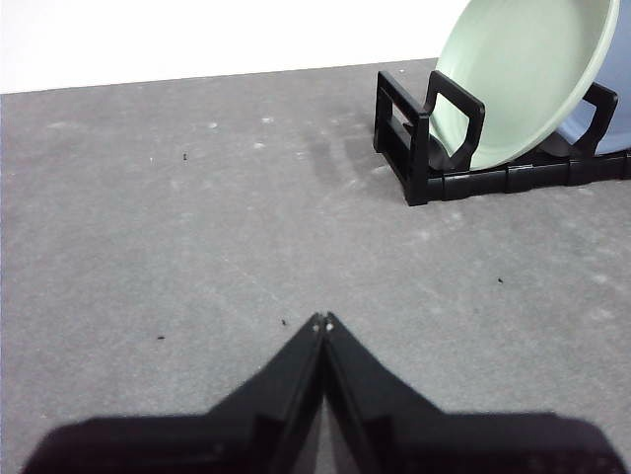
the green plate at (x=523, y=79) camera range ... 0.374 m
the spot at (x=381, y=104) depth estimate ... 0.438 m
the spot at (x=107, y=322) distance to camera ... 0.275 m
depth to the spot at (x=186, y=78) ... 0.683 m
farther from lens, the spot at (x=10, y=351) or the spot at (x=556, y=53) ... the spot at (x=556, y=53)
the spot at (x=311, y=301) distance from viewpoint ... 0.287 m
